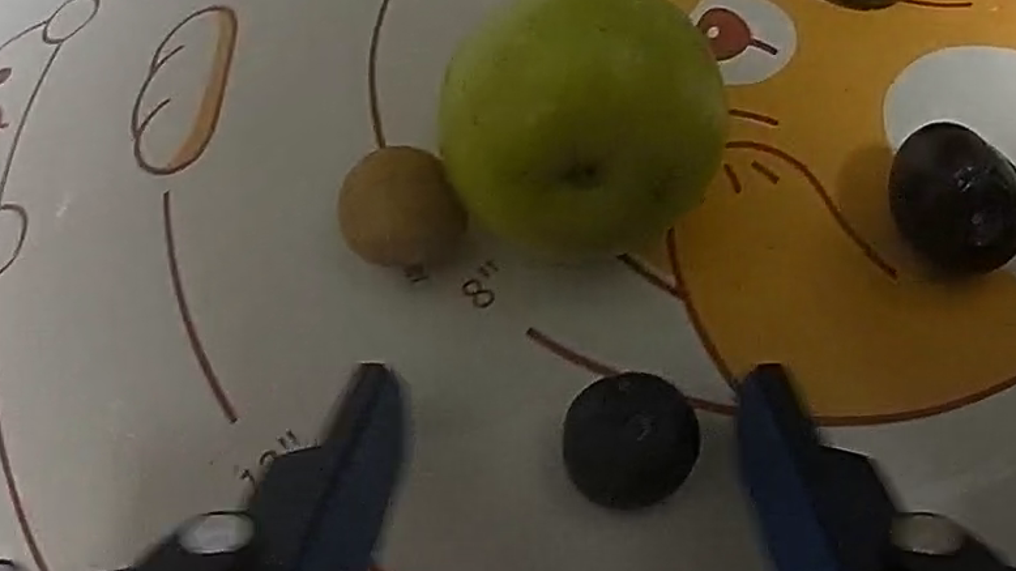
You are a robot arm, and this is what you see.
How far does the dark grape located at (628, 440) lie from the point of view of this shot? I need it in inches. roughly 4.5 in
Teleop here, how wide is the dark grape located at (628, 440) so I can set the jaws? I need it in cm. roughly 2.2 cm
